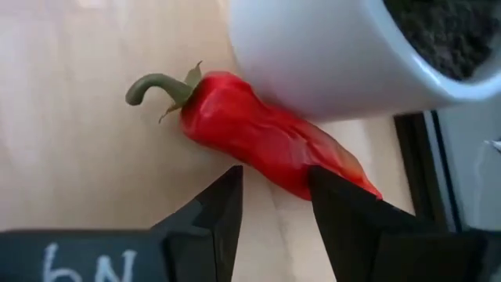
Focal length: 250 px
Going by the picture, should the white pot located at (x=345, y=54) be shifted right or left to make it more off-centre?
right
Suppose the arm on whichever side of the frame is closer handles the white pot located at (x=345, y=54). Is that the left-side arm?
no
